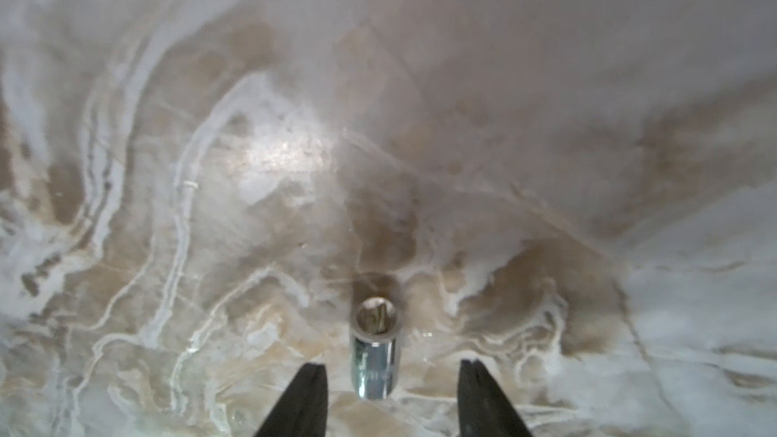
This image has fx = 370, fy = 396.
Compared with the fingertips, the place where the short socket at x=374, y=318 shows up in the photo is higher.
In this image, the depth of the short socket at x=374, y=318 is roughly 3.7 inches.
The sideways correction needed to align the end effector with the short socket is 0.2 inches left.
